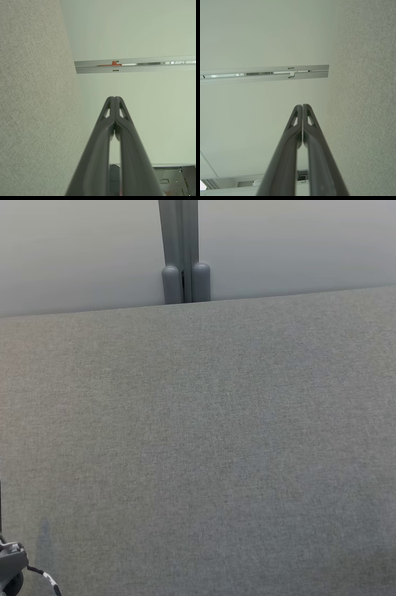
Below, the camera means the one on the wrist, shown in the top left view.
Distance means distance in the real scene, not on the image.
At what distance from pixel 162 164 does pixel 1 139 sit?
1356 millimetres

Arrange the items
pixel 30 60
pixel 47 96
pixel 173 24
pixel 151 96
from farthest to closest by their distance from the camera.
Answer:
pixel 151 96 → pixel 173 24 → pixel 47 96 → pixel 30 60

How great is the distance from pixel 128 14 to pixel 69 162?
2.088 feet

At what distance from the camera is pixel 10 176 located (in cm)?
18.5

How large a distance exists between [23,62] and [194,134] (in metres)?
1.173

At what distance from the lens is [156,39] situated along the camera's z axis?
625 mm

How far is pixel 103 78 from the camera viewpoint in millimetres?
790

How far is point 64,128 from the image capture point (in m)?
0.332

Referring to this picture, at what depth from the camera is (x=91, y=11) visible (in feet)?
1.979

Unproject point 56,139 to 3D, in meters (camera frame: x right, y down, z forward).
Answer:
(-0.087, 0.089, 0.296)

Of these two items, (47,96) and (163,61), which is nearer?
(47,96)

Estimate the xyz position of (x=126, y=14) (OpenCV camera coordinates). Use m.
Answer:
(0.133, -0.385, 0.588)

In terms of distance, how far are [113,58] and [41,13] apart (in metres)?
0.500

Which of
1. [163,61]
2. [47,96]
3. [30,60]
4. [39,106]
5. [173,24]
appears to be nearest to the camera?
[30,60]

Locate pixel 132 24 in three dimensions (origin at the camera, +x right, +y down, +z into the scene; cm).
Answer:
(16.7, -35.1, 60.6)

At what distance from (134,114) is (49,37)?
2.492 feet

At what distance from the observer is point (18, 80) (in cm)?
19.7

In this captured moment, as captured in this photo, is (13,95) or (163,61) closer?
(13,95)

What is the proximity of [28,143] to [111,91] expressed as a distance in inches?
25.80

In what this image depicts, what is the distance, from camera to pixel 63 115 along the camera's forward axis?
0.331 metres

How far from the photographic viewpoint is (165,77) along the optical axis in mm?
731

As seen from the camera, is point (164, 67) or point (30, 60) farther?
point (164, 67)

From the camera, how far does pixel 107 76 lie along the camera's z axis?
77.9 centimetres
